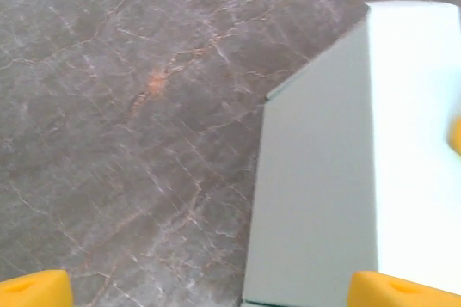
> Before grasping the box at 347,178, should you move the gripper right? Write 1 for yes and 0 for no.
1
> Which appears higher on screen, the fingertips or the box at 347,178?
The box at 347,178
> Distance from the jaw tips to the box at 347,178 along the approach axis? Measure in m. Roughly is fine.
About 0.07 metres
